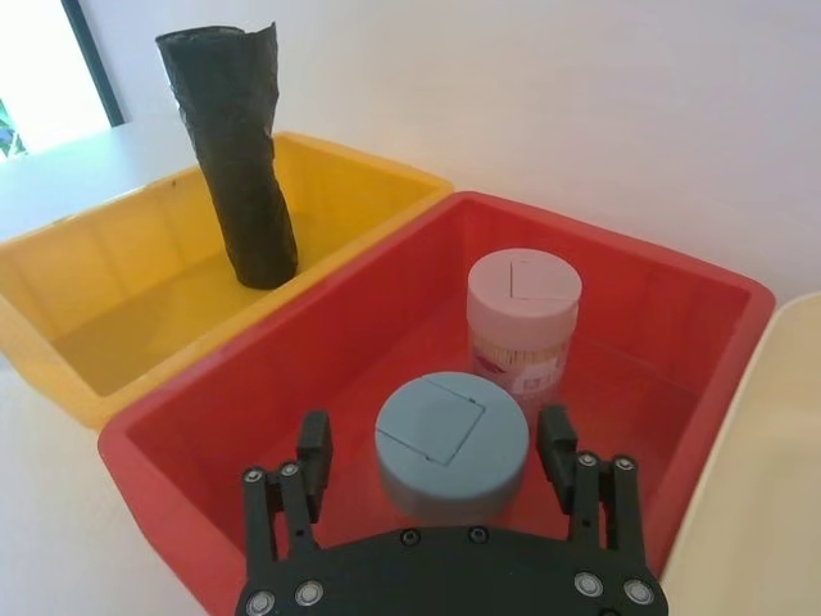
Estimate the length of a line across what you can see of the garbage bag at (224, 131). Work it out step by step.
Real span ≈ 15.9 cm
Edges: (215, 27), (239, 280)
Span in the image = √((239 − 215)² + (280 − 27)²) = 254 px
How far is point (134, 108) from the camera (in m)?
0.75
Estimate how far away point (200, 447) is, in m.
0.21
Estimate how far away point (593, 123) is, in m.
0.33
